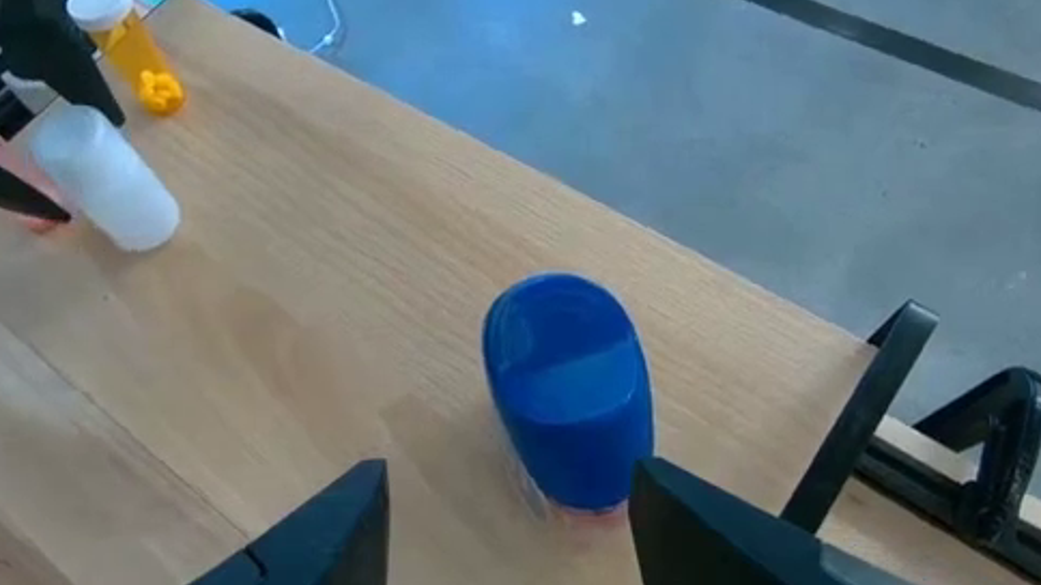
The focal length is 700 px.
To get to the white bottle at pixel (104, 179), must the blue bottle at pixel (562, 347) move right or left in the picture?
left
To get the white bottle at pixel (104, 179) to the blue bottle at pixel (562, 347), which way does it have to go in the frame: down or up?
down
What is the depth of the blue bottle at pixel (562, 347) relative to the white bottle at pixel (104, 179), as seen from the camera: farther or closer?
closer
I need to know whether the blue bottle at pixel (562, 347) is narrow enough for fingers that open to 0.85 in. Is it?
no
